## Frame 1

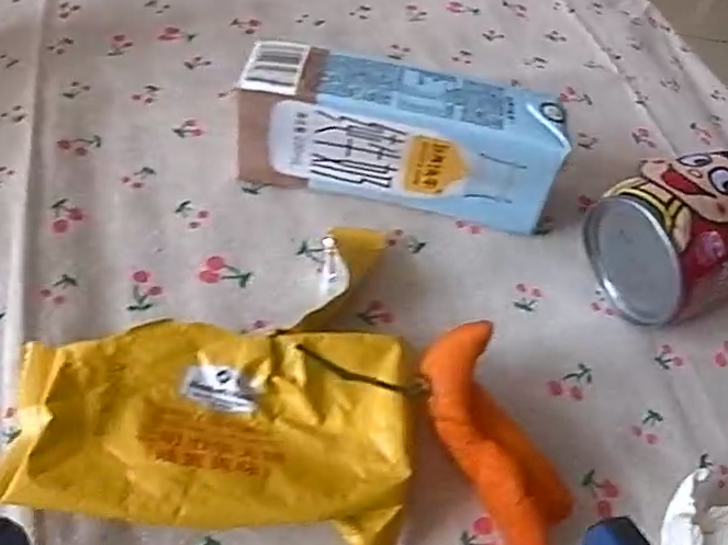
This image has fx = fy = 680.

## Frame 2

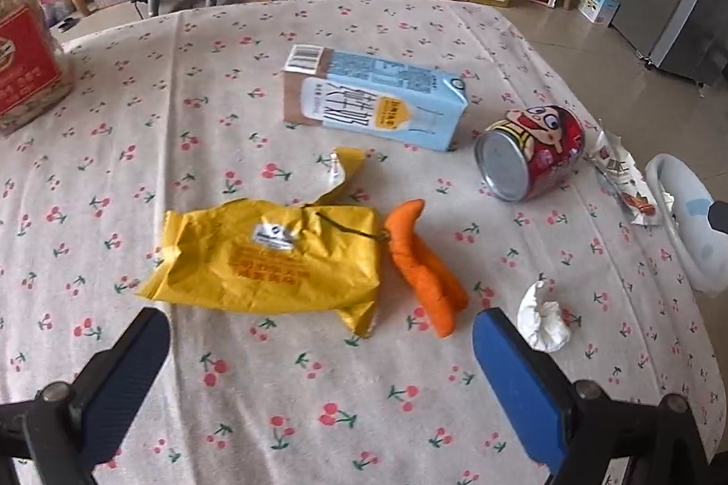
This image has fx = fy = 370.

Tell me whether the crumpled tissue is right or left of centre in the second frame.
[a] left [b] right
b
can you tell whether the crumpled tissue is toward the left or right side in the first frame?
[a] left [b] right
b
